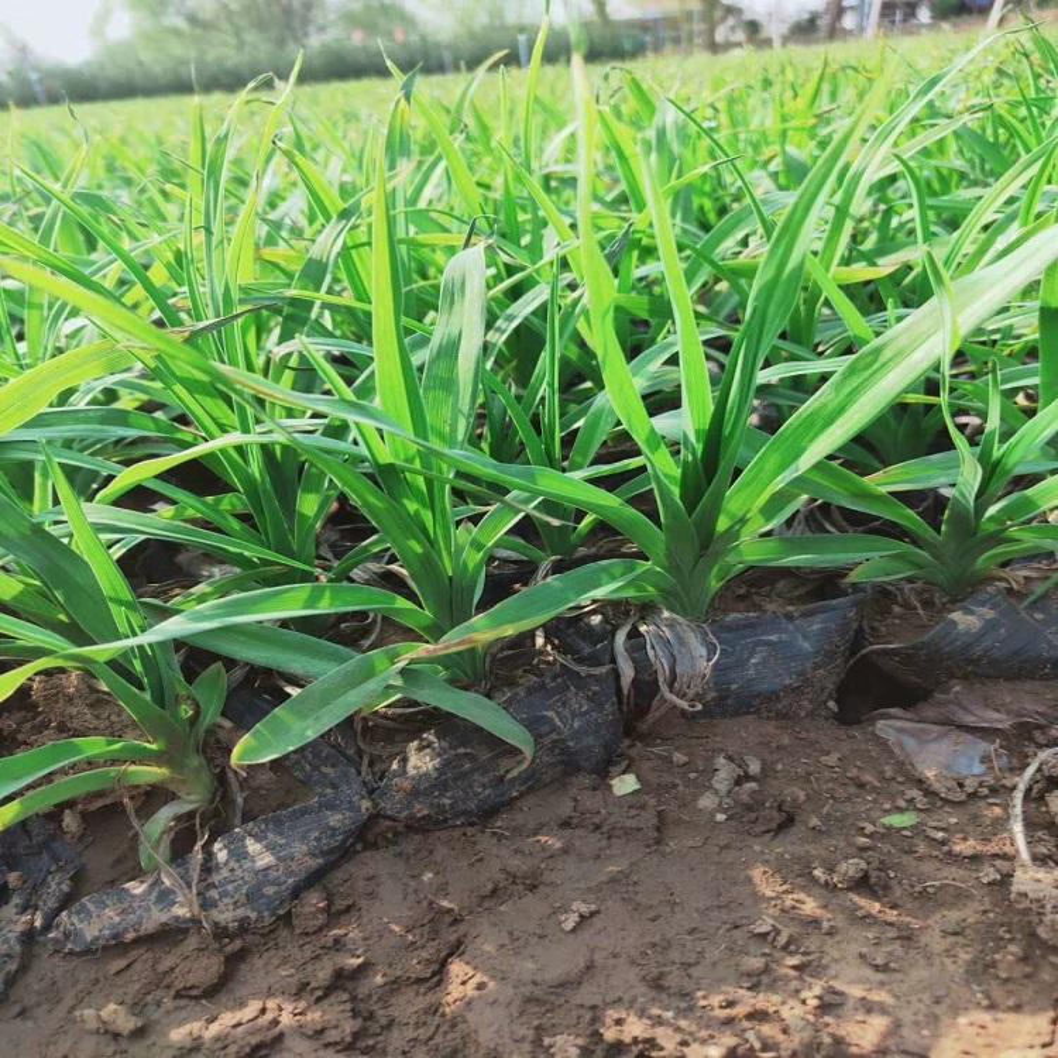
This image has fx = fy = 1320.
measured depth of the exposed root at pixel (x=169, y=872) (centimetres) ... 54.0
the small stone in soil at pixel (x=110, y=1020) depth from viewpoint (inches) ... 20.2
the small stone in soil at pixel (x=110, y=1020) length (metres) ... 0.027
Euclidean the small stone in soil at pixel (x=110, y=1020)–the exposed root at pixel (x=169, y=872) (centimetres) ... 5.9
